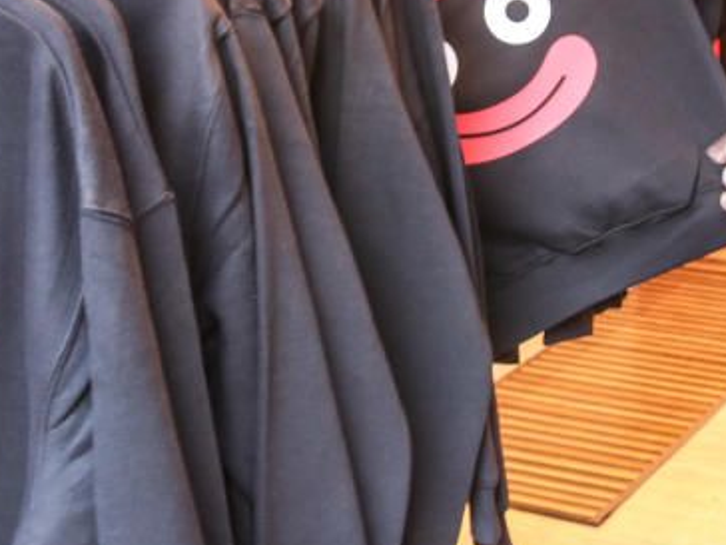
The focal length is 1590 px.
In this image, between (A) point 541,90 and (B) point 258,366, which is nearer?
(B) point 258,366

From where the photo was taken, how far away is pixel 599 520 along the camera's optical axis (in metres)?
3.31

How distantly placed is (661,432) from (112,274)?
280cm

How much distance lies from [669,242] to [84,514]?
31.1 inches

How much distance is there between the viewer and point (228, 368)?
1.30m

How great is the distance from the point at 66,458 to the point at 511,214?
0.68 meters

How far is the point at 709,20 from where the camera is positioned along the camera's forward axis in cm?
180

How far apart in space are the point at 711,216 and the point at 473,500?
1.34 ft

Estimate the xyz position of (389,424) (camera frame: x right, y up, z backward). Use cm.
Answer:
(2, -13, -139)

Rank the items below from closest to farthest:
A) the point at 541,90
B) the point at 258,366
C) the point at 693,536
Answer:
1. the point at 258,366
2. the point at 541,90
3. the point at 693,536

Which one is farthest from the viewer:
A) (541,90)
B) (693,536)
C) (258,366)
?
(693,536)

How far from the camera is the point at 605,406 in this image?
3.95 metres

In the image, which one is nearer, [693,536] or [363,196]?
[363,196]

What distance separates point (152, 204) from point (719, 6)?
0.89m

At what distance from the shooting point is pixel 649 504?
134 inches

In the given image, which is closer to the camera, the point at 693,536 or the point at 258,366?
the point at 258,366

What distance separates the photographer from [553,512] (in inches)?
132

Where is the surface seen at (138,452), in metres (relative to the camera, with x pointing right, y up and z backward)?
(-0.16, -0.13, -1.17)

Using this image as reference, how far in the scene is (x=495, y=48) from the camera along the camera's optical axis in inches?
66.7

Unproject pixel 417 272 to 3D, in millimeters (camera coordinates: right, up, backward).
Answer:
(51, 0, -1480)

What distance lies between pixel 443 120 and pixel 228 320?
0.38 m

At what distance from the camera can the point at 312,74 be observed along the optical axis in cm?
144

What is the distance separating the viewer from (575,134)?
66.9 inches
